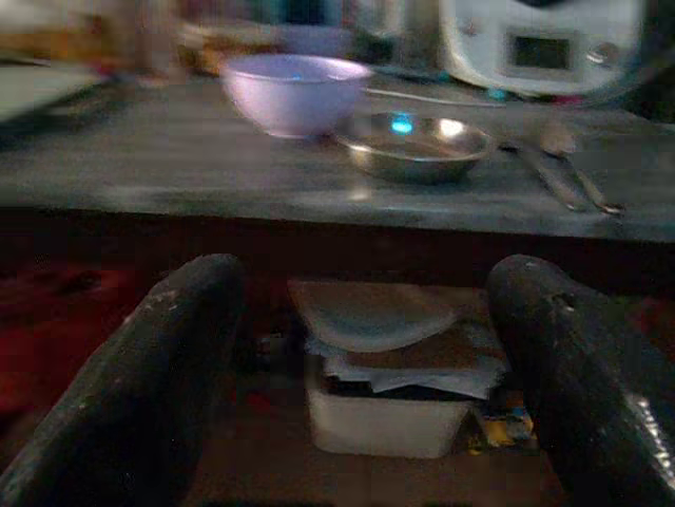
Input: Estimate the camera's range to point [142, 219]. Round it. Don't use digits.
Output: thirty-one centimetres
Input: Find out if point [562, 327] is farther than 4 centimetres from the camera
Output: yes
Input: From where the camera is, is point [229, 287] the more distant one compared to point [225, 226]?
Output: no
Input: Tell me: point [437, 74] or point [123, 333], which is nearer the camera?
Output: point [123, 333]
